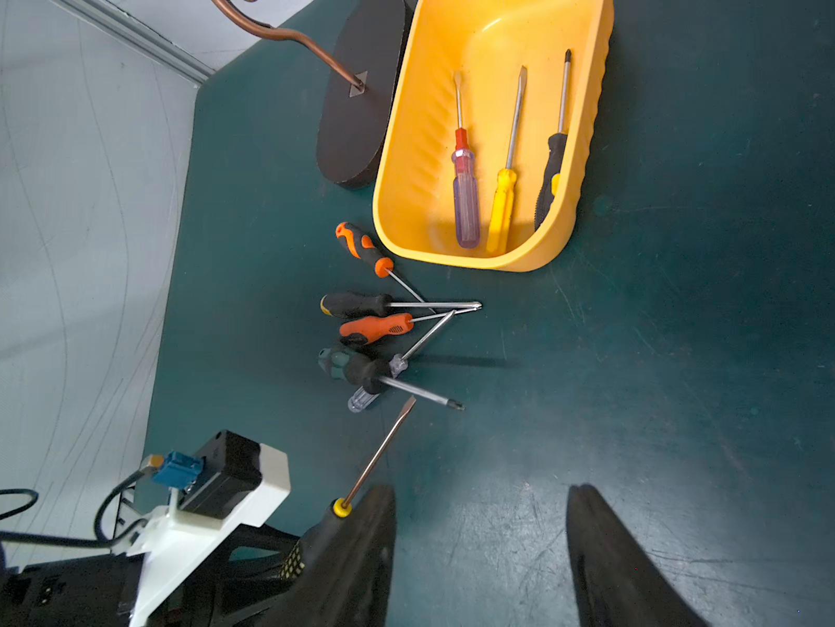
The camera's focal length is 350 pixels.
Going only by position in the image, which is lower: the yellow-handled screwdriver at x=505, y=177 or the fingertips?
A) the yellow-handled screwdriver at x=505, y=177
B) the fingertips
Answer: B
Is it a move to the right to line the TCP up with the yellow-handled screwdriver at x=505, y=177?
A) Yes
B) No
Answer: A
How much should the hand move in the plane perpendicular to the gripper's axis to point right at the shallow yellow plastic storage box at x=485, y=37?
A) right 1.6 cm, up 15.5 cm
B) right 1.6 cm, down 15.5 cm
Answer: A
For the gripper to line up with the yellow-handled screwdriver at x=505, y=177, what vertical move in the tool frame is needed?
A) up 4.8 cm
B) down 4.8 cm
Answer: A
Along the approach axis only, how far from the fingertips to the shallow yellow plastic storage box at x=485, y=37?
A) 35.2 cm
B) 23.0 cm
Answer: A
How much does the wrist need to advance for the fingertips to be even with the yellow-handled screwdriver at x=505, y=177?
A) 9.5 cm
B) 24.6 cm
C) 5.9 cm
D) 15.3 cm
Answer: B
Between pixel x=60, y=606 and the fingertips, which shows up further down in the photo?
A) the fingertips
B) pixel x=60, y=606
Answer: B
